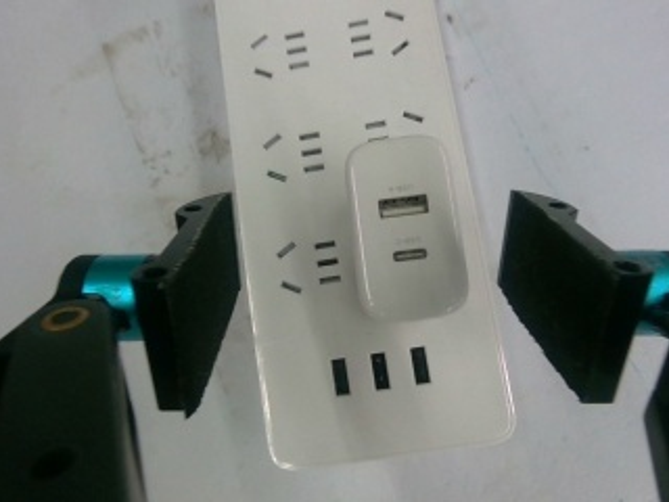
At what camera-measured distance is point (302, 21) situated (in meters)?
0.177

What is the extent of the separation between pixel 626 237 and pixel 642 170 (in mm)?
29

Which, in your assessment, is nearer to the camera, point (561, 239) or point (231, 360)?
point (561, 239)

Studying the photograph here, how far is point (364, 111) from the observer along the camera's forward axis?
169 mm

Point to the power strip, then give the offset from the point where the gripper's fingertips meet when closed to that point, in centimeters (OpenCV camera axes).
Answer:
(310, 95), offset (-1.8, -6.6, 6.0)

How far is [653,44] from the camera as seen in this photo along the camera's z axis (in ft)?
0.629

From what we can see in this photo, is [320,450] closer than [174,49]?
Yes

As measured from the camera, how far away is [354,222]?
0.380 ft

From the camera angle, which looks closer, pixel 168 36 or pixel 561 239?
pixel 561 239

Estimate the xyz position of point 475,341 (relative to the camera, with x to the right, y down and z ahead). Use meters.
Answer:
(0.048, 0.031, 0.154)

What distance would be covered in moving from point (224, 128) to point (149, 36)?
0.202 ft

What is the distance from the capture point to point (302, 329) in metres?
0.161

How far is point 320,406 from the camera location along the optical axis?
15.7cm

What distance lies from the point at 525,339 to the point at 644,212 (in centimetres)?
7.1

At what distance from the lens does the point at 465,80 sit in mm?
198

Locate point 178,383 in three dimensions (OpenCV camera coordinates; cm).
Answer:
(-2.8, 2.4, 8.2)

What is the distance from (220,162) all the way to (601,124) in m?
0.164

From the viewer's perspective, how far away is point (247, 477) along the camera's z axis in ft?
0.603

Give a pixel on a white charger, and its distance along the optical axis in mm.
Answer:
(406,229), 113 mm
